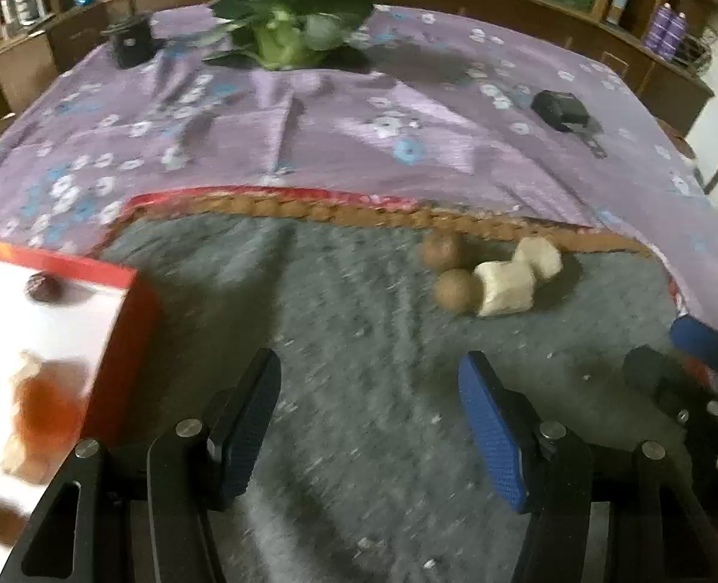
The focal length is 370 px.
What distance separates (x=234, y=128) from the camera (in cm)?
25.9

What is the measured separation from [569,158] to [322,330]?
0.266m

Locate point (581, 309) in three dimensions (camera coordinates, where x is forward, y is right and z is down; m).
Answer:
(0.187, 0.130, 0.012)

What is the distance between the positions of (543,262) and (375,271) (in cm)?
9.2

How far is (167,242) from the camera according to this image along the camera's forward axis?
0.187 m

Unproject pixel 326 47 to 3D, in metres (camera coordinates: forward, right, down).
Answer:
(0.263, -0.029, -0.207)

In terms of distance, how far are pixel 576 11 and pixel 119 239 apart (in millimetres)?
1481

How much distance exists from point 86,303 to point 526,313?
0.795 ft

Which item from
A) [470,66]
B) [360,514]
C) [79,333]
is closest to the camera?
[360,514]

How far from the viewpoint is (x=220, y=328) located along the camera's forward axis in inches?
6.60

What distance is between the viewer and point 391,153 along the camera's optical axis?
0.247 m

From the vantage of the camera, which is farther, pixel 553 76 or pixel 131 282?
pixel 553 76

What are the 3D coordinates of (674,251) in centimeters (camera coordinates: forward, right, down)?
(22.8, 27.1, -3.0)

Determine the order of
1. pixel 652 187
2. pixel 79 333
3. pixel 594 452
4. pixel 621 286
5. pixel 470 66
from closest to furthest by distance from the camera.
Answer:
pixel 594 452, pixel 79 333, pixel 621 286, pixel 652 187, pixel 470 66

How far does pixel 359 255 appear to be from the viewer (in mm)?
194

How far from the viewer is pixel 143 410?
0.461ft

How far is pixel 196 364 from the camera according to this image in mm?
157

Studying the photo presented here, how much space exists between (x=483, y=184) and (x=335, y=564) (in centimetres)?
23.3

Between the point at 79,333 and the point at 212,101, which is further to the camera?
the point at 212,101

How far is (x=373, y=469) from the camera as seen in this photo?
14.2 cm

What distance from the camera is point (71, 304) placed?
161 mm

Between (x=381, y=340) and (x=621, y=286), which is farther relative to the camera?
(x=621, y=286)

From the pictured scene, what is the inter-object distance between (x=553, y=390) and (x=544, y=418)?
16 mm
